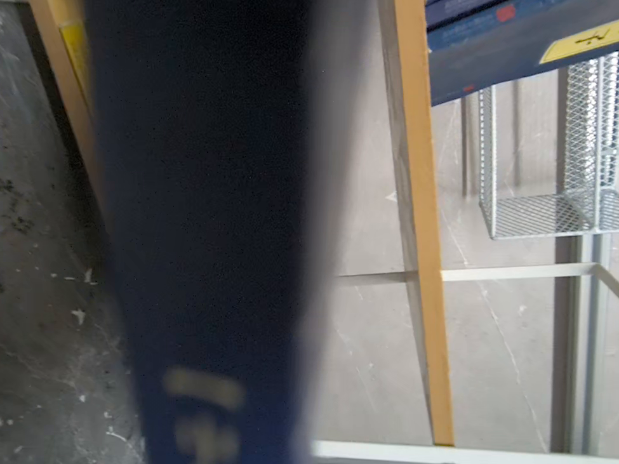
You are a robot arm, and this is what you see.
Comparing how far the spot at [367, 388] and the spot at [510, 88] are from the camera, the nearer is the spot at [510, 88].
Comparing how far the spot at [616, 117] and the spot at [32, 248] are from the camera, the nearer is the spot at [32, 248].
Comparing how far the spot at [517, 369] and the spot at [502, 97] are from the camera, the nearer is the spot at [502, 97].
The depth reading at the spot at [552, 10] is 19.4 centimetres.
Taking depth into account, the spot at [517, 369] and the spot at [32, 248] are 66.5 centimetres apart.
